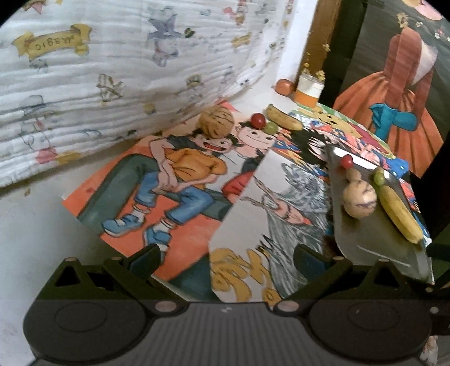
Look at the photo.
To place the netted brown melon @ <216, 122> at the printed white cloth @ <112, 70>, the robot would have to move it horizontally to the left in the image.
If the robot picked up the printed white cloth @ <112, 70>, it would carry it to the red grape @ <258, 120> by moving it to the right in the frame.
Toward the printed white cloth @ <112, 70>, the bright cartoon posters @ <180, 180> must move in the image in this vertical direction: up.
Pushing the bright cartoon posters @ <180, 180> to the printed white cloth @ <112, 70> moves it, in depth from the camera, closer
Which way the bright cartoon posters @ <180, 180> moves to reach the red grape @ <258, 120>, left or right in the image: right.
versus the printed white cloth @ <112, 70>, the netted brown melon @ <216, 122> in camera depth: farther
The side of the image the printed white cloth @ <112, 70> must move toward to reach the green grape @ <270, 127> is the right.
